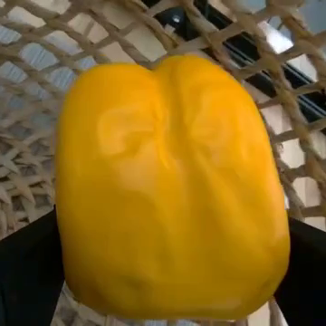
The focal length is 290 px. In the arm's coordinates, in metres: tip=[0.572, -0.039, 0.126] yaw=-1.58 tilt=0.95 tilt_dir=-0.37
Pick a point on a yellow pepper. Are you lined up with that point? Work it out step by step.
Yellow pepper: at (172, 172)
Spot straight below the gripper: (166, 213)
Offset right in the image ≈ -0.019 m (measured parallel to the ground, though from here the point appears right of the landing spot)
Offset up in the image ≈ -0.003 m
Image right, in the arm's axes = (cos(yaw), sin(yaw)) = (cos(-1.58), sin(-1.58)) = (-0.009, -1.000)
Image up, in the arm's axes = (-sin(yaw), cos(yaw)) = (1.000, -0.009)
Move = offset right · image right + offset up · image up = -0.019 · (-0.009, -1.000) + (-0.003) · (1.000, -0.009) = (-0.003, 0.019) m
Target = tip + move = (0.572, -0.039) + (-0.003, 0.019) = (0.569, -0.020) m
Length of the move = √((-0.003)² + 0.019²) = 0.019 m
Lined up (within 0.02 m)? 0.019 < 0.02, so yes
